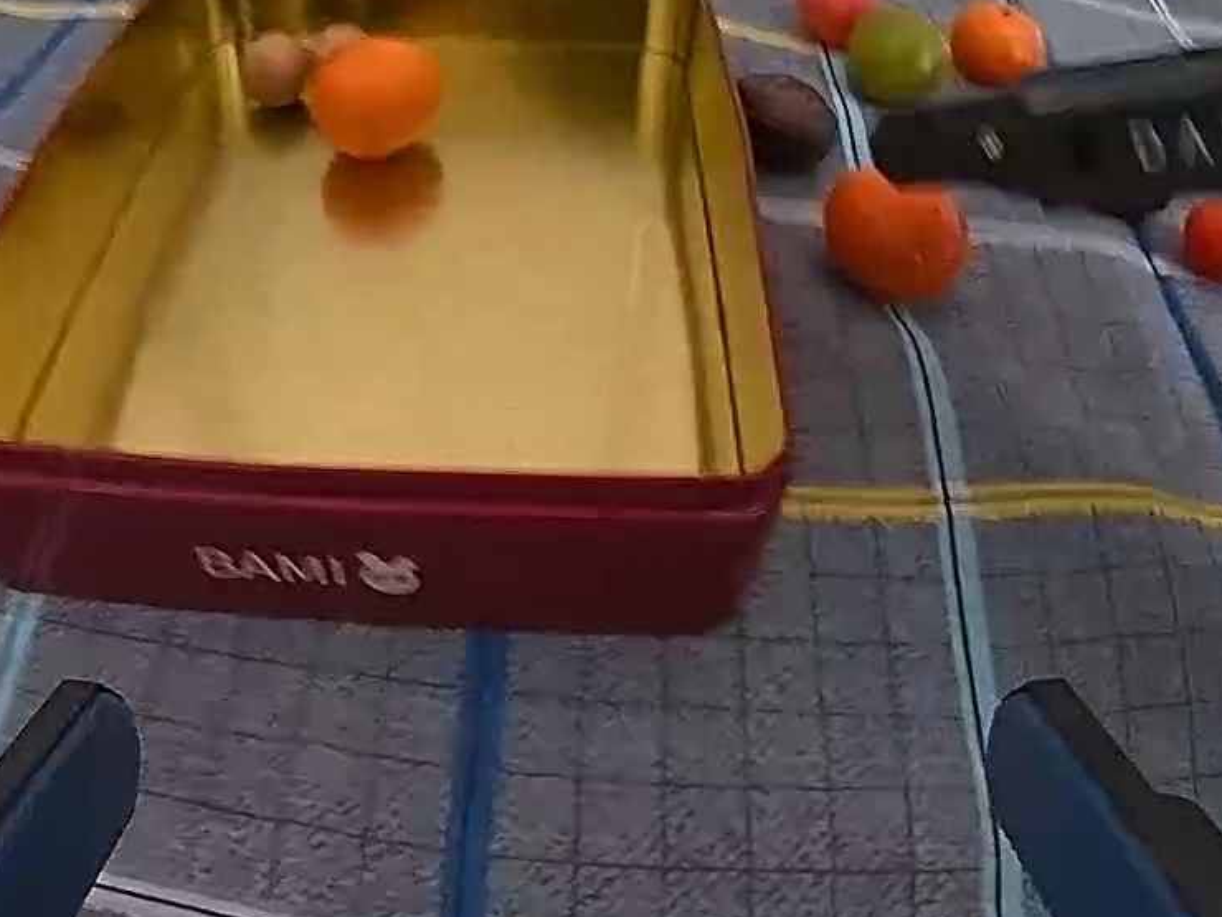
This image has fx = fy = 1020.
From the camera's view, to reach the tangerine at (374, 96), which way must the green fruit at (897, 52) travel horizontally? Left.
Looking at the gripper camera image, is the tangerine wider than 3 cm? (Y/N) Y.
